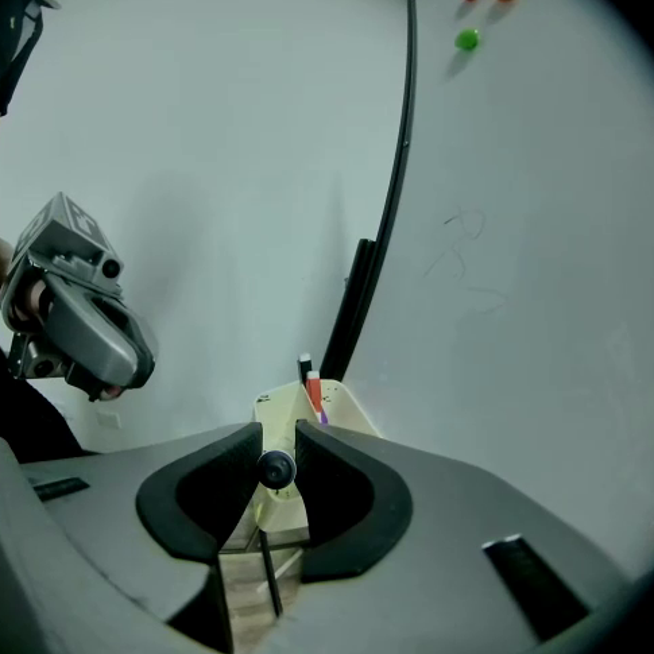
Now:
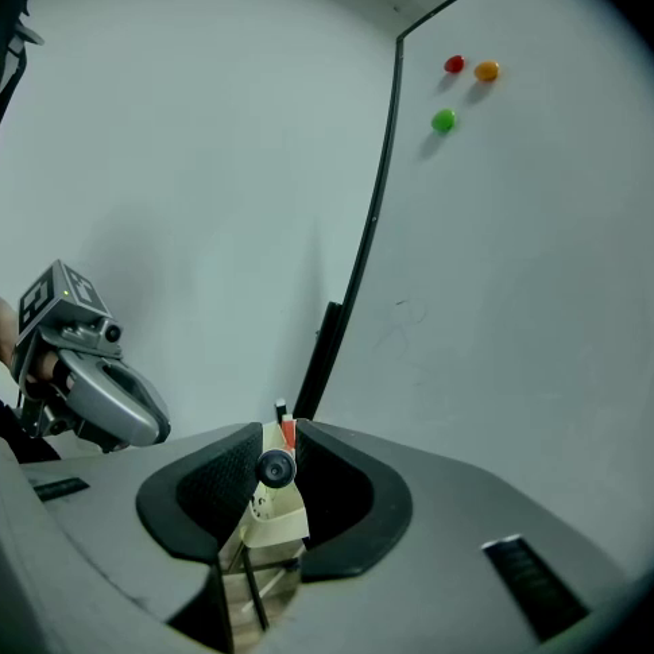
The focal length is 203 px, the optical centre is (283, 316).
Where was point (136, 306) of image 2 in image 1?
[152, 277]
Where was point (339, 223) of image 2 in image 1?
[361, 183]
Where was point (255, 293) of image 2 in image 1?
[274, 258]
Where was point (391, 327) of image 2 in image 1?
[441, 249]
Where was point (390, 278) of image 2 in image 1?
[432, 197]
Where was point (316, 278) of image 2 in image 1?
[339, 242]
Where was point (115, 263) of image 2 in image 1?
[128, 234]
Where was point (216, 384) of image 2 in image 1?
[236, 356]
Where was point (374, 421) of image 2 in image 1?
[425, 369]
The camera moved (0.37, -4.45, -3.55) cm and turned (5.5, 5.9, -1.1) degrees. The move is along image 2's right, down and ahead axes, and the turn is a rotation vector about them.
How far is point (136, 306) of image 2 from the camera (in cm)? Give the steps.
Match in image 1: (152, 277)
Lens distortion: too large to triangulate
Estimated depth: about 53.9 cm
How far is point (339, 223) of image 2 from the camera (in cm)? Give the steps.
Match in image 1: (361, 183)
Lens distortion: too large to triangulate
Estimated depth: about 69.3 cm
